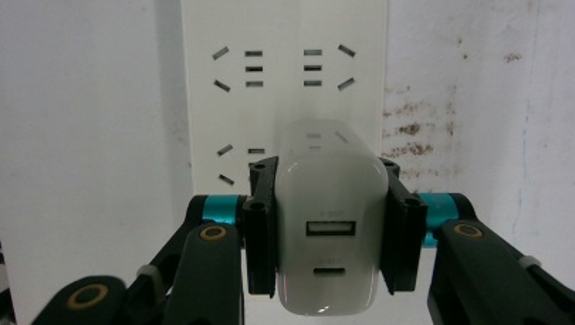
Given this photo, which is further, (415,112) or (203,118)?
(415,112)

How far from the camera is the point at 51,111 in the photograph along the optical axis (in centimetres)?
17.1

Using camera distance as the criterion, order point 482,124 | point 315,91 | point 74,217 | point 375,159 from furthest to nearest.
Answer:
point 74,217, point 482,124, point 315,91, point 375,159

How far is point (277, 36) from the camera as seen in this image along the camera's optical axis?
0.131 m

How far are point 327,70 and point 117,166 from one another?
12.8 cm

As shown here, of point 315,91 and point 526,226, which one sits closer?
point 315,91

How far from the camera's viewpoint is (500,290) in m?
0.053

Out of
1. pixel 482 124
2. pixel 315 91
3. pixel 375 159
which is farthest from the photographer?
pixel 482 124

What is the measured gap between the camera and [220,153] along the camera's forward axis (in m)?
0.140

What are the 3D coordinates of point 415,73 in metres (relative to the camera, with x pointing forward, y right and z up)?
(0.156, 0.065, 0.045)

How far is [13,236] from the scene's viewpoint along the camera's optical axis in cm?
18.5

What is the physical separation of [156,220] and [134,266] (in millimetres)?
33

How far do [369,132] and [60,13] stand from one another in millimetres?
170

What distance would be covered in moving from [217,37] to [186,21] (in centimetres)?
1.5

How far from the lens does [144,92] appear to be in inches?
6.53

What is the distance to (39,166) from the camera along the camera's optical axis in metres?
0.176

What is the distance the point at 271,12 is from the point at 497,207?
0.152m

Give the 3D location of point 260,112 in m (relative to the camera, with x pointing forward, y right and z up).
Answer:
(0.136, -0.012, 0.022)

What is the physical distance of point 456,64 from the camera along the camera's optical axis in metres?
0.154

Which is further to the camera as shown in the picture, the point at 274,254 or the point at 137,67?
the point at 137,67

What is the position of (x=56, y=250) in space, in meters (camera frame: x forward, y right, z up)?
(0.184, -0.140, -0.053)

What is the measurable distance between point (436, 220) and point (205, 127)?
0.101 metres

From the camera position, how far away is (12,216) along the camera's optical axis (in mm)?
183
